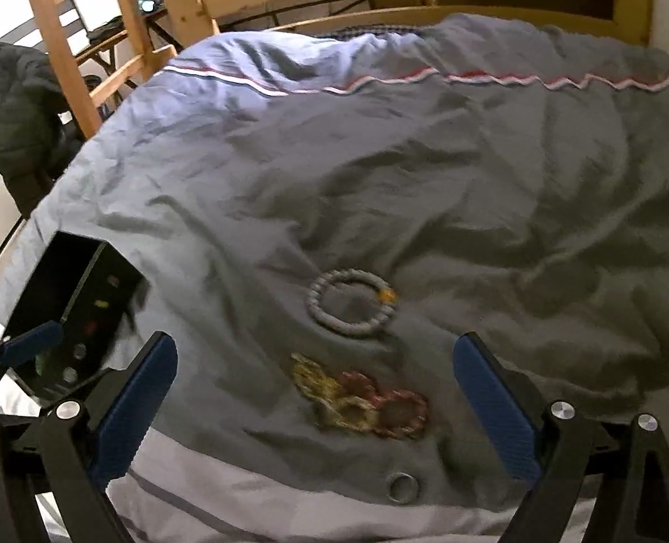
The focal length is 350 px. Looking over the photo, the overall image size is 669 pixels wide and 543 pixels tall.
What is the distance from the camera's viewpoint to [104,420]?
64 millimetres

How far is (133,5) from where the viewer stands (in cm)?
56.8

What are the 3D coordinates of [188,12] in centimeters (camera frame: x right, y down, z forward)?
(-34.8, -62.0, 61.9)

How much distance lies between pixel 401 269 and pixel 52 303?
0.401 m

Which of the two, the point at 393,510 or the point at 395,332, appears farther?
the point at 395,332

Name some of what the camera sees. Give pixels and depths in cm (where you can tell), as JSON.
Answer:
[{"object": "grey beaded bracelet", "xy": [352, 302]}, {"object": "wrinkled bed", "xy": [515, 194], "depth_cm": 27.6}]

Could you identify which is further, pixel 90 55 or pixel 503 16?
pixel 90 55

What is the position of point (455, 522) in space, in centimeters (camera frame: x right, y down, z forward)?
(7.5, 15.4, 16.3)

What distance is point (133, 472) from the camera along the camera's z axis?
21.8 cm

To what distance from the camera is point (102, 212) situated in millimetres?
380

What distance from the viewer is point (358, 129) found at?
38.6 centimetres

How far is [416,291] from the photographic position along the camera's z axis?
27.1 centimetres

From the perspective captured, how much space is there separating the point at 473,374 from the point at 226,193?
33.4 cm

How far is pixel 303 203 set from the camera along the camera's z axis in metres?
0.321

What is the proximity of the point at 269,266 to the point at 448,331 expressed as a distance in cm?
15.2

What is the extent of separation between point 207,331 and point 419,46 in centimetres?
48.6

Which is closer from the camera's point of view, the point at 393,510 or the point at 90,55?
the point at 393,510

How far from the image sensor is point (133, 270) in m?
0.331
